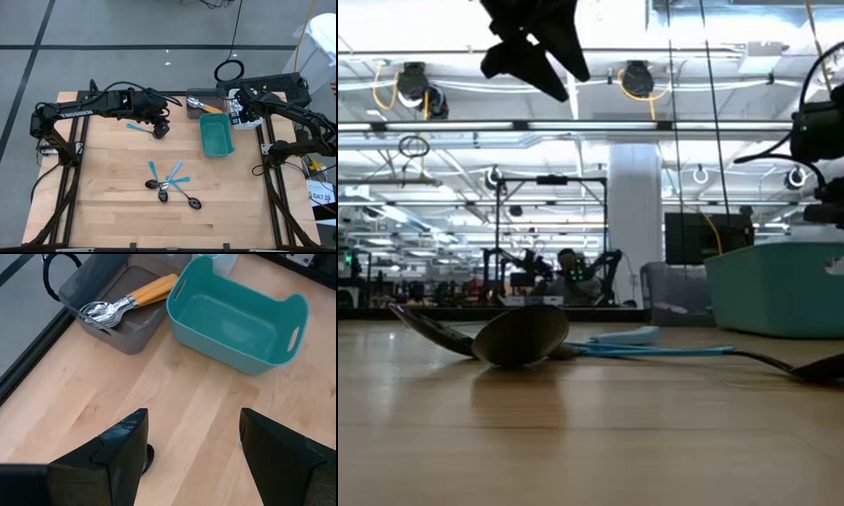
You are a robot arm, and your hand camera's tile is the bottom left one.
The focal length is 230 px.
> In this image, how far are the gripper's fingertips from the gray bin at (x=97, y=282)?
38.7cm
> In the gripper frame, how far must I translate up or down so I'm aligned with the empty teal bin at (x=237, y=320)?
1.9cm up
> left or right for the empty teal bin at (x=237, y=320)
right
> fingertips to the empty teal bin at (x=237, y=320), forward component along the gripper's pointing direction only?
34.1cm
